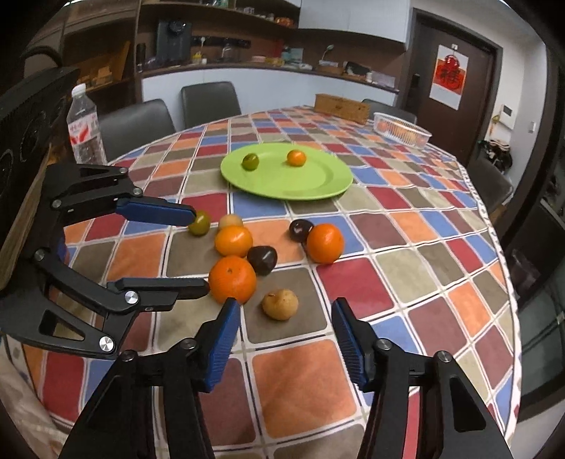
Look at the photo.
Input: If the green fruit at column 198, row 227 were packed so it is in the same image column as the small orange fruit at column 324, row 243, would that mean pushing it left?
Output: No
Input: Pushing the green fruit at column 198, row 227 in a straight line until it touches the small orange fruit at column 324, row 243: which way does the green fruit at column 198, row 227 travel in the camera's view, left or right?
Output: Right
